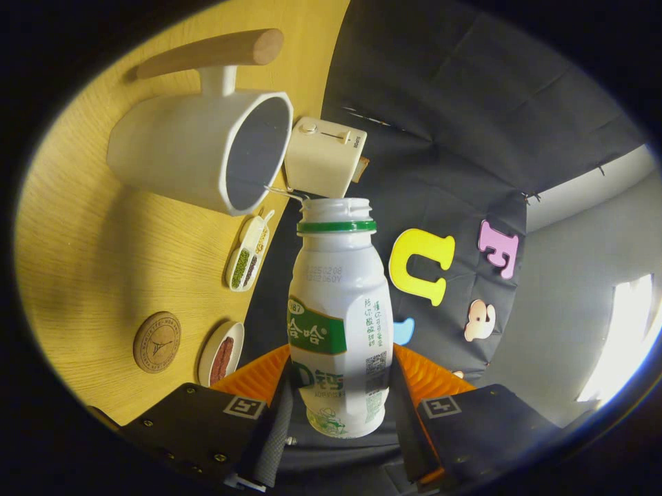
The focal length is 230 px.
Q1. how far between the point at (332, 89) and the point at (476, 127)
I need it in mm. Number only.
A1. 670

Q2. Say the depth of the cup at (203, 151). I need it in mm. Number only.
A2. 75

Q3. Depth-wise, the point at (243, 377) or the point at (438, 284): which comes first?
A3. point at (243, 377)

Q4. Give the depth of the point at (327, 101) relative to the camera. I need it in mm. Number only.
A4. 837

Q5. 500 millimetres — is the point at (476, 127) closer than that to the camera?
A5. No

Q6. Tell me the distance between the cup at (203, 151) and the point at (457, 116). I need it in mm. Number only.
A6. 1069

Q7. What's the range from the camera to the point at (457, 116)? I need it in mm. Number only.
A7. 708

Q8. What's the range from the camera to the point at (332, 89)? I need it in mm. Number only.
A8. 751

